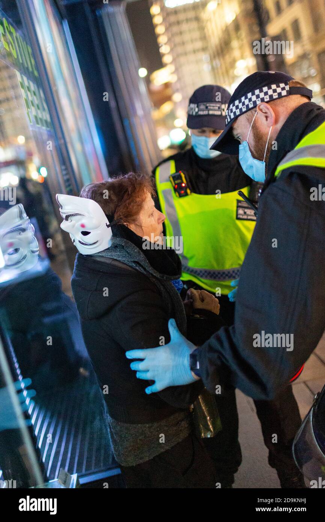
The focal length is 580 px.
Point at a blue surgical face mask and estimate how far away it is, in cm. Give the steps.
Pixel: (252, 162)
Edge pixels: (255, 112), (255, 180)
Apparent span = 180 - 112 = 68 px
Real span ~ 21.3 cm
Distance = focal length * real span / apparent span = 580 * 21.3 / 68 = 181.7 cm
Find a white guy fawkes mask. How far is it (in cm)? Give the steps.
Pixel: (85, 223)
Edge pixels: (63, 194), (104, 249)
Apparent span = sqrt((104 - 63)**2 + (249 - 194)**2) = 69 px
Real span ~ 20.1 cm
Distance = focal length * real span / apparent span = 580 * 20.1 / 69 = 169.0 cm
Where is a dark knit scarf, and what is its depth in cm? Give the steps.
Pixel: (149, 266)
Edge pixels: (112, 225), (185, 334)
Apparent span = sqrt((185 - 112)**2 + (334 - 225)**2) = 131 px
Real span ~ 40.6 cm
Distance = focal length * real span / apparent span = 580 * 40.6 / 131 = 179.8 cm
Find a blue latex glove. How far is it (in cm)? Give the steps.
Pixel: (164, 361)
Edge pixels: (138, 378), (192, 343)
Apparent span = sqrt((192 - 138)**2 + (378 - 343)**2) = 64 px
Real span ~ 18.3 cm
Distance = focal length * real span / apparent span = 580 * 18.3 / 64 = 165.8 cm
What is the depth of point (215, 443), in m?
2.385
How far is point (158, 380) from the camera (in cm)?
167.0
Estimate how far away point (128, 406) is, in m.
1.817
